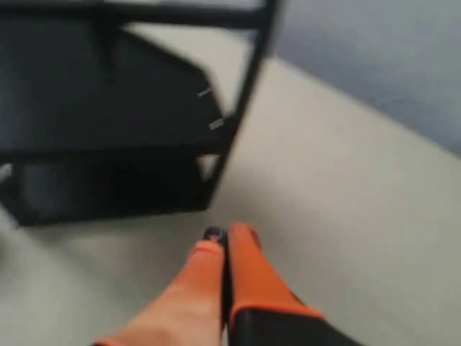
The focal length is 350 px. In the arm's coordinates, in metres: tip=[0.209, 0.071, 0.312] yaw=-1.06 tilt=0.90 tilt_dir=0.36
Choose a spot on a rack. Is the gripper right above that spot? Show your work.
Rack: at (108, 108)
Where the gripper would land: (166, 333)
Gap right in the image ≈ -0.081 m
Gap up in the image ≈ 0.177 m
Image right, in the arm's axes = (cos(yaw), sin(yaw)) = (cos(-1.06), sin(-1.06)) = (0.489, -0.872)
Image up, in the arm's axes = (-sin(yaw), cos(yaw)) = (0.872, 0.489)
Move = gap right × image right + gap up × image up = -0.081 × (0.489, -0.872) + 0.177 × (0.872, 0.489) = (0.115, 0.157) m
Goal = tip + move = (0.209, 0.071) + (0.115, 0.157) = (0.324, 0.228) m
Length of the move = √(0.115² + 0.157²) = 0.195 m
Lined up (within 0.02 m)? 0.195 ≥ 0.02, so no
